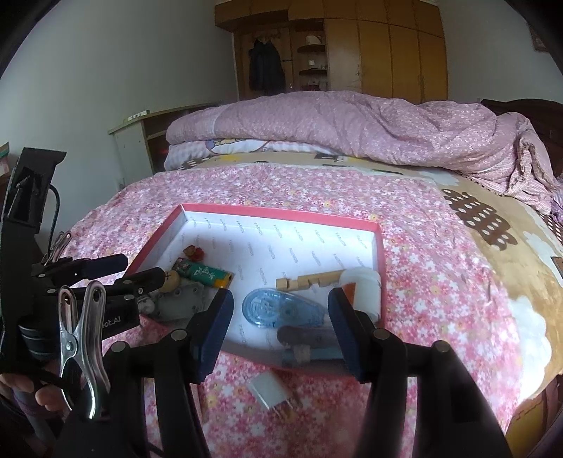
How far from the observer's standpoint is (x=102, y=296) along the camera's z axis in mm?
89

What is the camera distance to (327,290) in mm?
214

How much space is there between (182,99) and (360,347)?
2.48 m

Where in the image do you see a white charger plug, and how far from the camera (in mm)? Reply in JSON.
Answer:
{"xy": [272, 391], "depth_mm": 131}

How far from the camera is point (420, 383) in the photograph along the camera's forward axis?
0.173ft

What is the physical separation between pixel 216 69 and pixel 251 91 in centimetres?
78.5

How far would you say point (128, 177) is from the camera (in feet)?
4.25

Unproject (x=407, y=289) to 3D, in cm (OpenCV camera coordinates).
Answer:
(13.3, 5.5, 19.7)

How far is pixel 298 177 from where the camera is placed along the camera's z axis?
46.7 cm

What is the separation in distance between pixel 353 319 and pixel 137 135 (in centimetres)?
158.0

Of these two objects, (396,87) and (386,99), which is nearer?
(386,99)

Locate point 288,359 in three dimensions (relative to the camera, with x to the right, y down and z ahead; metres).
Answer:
(0.005, 0.097, 0.152)

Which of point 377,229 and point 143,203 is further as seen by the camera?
point 143,203

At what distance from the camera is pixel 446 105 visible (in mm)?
460

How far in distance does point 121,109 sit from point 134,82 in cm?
28.2

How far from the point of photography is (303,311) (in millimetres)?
188

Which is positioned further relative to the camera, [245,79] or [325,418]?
[245,79]

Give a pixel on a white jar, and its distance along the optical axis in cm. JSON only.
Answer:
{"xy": [364, 282], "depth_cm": 17.1}

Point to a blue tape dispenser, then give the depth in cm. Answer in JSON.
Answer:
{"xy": [277, 309], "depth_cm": 19.2}

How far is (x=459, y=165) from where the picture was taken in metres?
0.48
